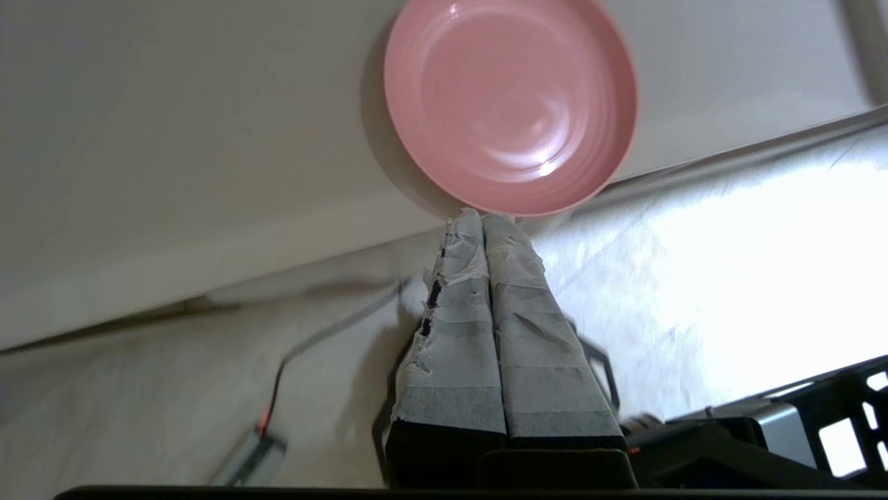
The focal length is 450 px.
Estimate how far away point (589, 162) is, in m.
0.373
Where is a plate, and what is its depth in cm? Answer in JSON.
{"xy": [510, 105], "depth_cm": 36.8}
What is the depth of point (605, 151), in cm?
37.2
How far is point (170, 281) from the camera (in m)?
0.304
